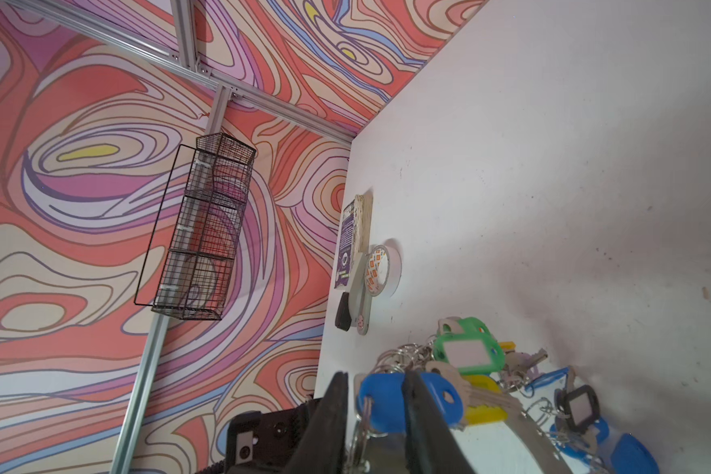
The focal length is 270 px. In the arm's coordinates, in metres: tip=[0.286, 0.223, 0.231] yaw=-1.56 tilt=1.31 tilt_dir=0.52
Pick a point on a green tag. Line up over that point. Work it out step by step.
Green tag: pixel (467, 346)
Going straight down, the gripper lands at: (643, 392)
Offset right in the picture ≈ -0.021 m
Offset up in the picture ≈ 0.019 m
Picture right, in the arm's axes = (cos(yaw), sin(yaw)) = (cos(-1.56), sin(-1.56)) = (0.011, -1.000)
Picture up, in the arm's axes = (-sin(yaw), cos(yaw)) = (1.000, 0.011)
Move = offset right × picture right + offset up × picture up = -0.021 × (0.011, -1.000) + 0.019 × (1.000, 0.011) = (0.019, 0.021) m
Goal = tip + move = (0.286, 0.223) + (0.019, 0.021) = (0.305, 0.244) m
Distance to move = √(0.019² + 0.021²) = 0.028 m
Lined up before moving (within 0.02 m)? 0.028 ≥ 0.02, so no
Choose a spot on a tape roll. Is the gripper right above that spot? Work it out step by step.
Tape roll: pixel (384, 262)
Going straight down, the gripper lands at: (643, 392)
Offset right in the picture ≈ -0.295 m
Offset up in the picture ≈ 0.203 m
Picture right, in the arm's axes = (cos(yaw), sin(yaw)) = (cos(-1.56), sin(-1.56)) = (0.011, -1.000)
Picture up, in the arm's axes = (-sin(yaw), cos(yaw)) = (1.000, 0.011)
Move = offset right × picture right + offset up × picture up = -0.295 × (0.011, -1.000) + 0.203 × (1.000, 0.011) = (0.200, 0.297) m
Goal = tip + move = (0.286, 0.223) + (0.200, 0.297) = (0.486, 0.520) m
Distance to move = √(0.200² + 0.297²) = 0.358 m
Lined up (within 0.02 m)? 0.358 ≥ 0.02, so no
